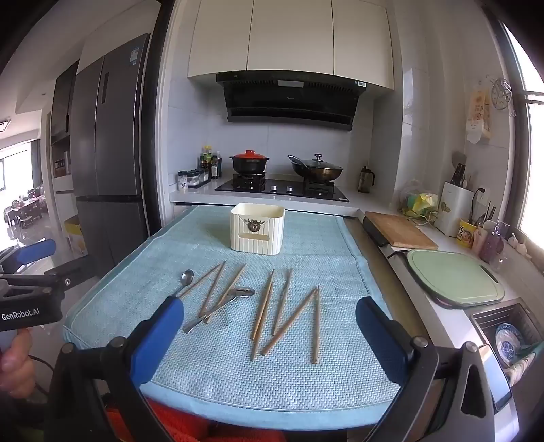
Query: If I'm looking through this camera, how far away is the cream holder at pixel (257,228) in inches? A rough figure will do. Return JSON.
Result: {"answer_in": 25}
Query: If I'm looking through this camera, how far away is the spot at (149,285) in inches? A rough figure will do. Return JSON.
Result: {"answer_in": 19}
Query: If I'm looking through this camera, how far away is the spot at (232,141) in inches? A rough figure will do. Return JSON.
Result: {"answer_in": 58}
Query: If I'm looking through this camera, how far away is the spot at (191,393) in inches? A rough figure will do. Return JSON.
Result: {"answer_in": 10}
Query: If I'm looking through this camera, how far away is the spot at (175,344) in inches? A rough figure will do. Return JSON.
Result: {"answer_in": 13}
